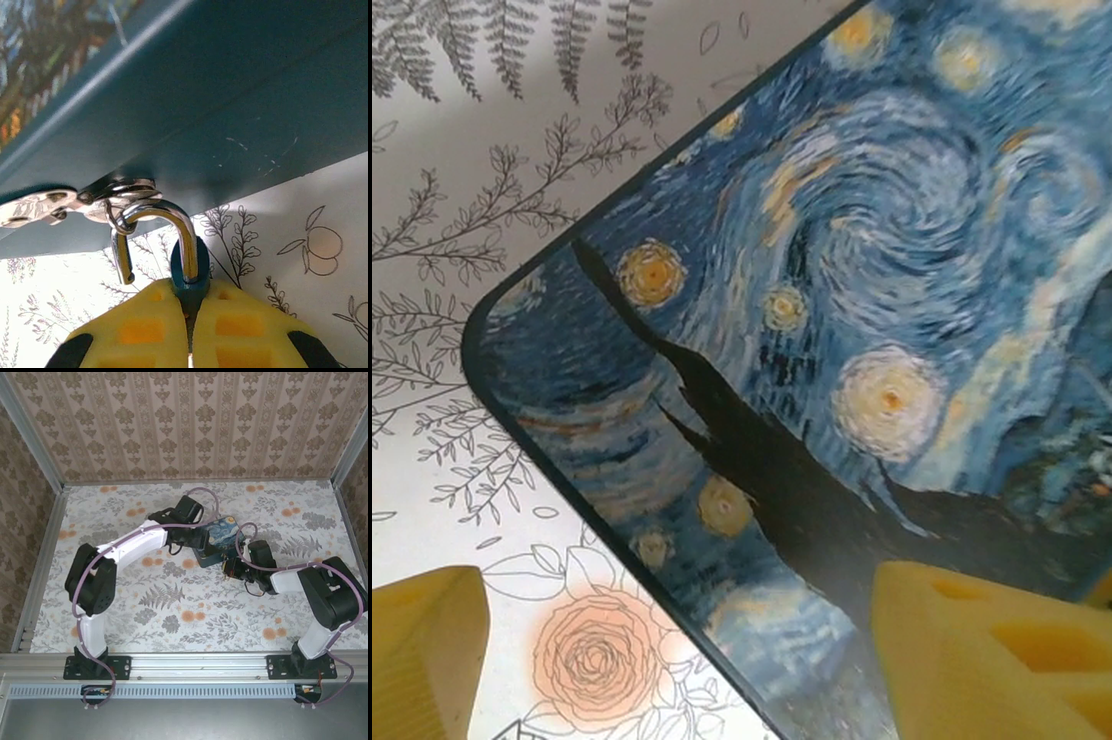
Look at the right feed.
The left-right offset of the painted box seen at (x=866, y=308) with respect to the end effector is 3.8 centimetres right.
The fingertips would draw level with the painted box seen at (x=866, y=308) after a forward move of 4.5 centimetres.
